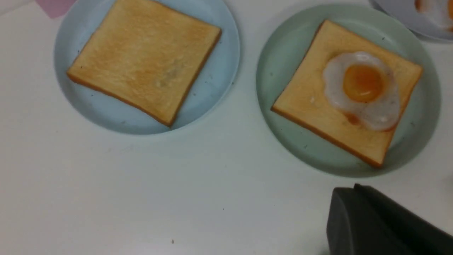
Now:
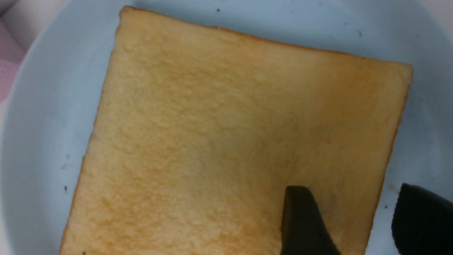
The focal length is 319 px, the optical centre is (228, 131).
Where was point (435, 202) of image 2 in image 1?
on the gripper
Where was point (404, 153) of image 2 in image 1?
[217, 63]
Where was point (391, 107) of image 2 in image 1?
[210, 39]
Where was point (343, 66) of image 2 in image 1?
[197, 23]
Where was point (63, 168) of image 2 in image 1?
[78, 45]
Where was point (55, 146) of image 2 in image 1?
[77, 35]
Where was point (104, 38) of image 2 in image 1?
out of view
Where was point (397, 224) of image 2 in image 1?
on the gripper
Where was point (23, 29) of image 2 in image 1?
out of view
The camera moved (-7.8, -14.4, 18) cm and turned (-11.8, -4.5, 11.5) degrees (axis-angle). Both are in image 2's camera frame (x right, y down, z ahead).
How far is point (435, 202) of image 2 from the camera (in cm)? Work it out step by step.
Match in image 1: it moves with the camera, so can't triangulate
Estimated depth ≈ 10.3 cm
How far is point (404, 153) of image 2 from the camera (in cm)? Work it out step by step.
Match in image 1: (217, 63)
Lens distortion: small
Without the rotation = (217, 63) rotated by (11.8, 4.5, -11.5) degrees = (221, -8)
Shift in x = 221 - 404 = -183 px
Pixels from centre = 221 - 228 = -7 px
Depth = (focal length × move right - pixels from centre × move ahead) / shift = (319 × (-7.8) - (-7) × 18) / (-183) = (-2488.2 - (-126)) / (-183) = -2362.2 / (-183) = 12.9 cm
